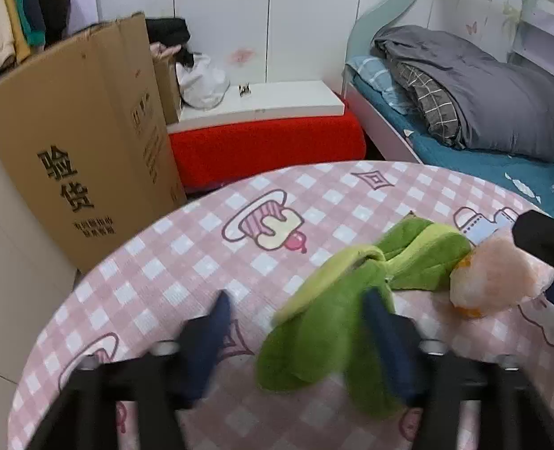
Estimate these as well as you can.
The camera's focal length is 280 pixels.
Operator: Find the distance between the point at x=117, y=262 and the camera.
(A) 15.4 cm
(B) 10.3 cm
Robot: (A)
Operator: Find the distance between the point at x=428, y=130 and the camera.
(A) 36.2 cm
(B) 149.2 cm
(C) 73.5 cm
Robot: (C)
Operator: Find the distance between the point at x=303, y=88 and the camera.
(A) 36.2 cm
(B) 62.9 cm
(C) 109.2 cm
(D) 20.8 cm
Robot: (C)
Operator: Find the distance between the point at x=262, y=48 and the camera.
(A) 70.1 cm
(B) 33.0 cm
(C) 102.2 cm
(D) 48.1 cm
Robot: (C)
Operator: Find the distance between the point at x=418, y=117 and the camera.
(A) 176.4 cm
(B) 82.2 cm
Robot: (B)
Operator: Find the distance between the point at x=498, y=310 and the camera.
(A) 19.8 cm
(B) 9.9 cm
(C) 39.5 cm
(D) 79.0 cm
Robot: (B)
